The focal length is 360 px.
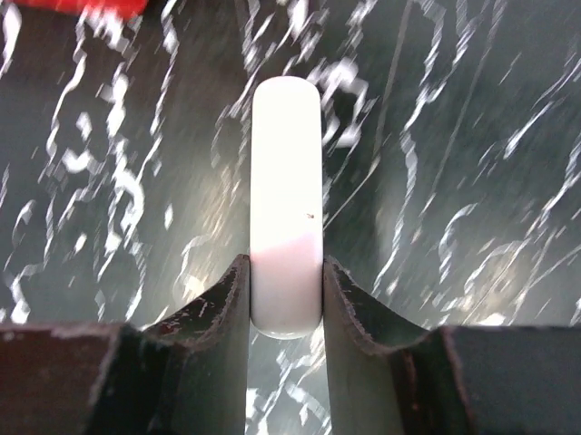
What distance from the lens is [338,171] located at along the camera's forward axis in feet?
0.605

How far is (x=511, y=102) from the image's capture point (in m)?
0.169

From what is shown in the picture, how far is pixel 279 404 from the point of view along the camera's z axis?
0.211m

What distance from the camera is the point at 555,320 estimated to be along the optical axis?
182 millimetres

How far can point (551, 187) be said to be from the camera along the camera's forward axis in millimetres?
172

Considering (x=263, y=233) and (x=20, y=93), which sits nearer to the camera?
(x=263, y=233)

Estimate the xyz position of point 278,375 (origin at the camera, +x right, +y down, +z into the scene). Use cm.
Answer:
(-0.9, 9.1, 20.8)

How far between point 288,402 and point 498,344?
0.203 meters

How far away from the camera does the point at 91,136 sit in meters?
0.199

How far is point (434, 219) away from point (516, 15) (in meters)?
0.101

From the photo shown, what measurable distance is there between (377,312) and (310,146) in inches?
3.05

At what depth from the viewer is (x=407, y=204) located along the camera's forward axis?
0.599ft

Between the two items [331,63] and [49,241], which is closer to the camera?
[331,63]

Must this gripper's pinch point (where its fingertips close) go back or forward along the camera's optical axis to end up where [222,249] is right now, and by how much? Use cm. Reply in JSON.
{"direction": "forward", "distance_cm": 5.0}

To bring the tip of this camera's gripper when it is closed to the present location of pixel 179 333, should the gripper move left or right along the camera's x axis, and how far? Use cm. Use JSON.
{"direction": "left", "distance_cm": 2.2}

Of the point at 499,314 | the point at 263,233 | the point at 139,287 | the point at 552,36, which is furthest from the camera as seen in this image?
the point at 139,287

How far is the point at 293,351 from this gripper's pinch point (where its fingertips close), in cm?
7.8

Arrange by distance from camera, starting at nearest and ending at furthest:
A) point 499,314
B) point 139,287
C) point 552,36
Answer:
point 552,36 → point 499,314 → point 139,287

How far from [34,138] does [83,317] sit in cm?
11.1

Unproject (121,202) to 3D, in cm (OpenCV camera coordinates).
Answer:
(-9.9, -1.1, 20.3)

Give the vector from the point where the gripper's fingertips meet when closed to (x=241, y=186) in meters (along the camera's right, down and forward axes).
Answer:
(-0.026, -0.038, 0.043)

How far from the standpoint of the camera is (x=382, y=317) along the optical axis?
84 mm

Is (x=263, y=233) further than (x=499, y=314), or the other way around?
(x=499, y=314)

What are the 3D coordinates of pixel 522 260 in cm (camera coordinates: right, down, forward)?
(11.7, 2.0, 18.0)

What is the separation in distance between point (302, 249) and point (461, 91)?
0.371 ft

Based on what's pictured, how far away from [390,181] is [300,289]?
0.268 feet

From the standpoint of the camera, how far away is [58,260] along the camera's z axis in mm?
214
